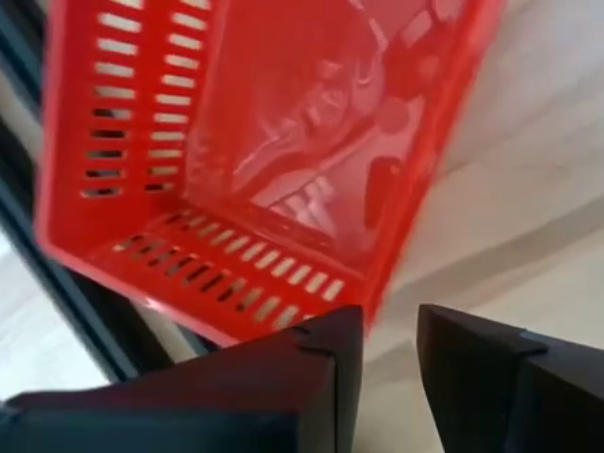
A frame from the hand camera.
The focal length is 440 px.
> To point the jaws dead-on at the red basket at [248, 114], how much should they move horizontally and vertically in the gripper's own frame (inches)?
Shift 2.0 in left and 1.8 in up.
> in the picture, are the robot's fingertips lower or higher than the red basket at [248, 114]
In the picture, the robot's fingertips appear lower than the red basket at [248, 114].
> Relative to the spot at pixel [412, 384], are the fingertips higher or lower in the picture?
The fingertips are higher in the picture.
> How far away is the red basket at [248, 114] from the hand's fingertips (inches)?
4.3 in away.
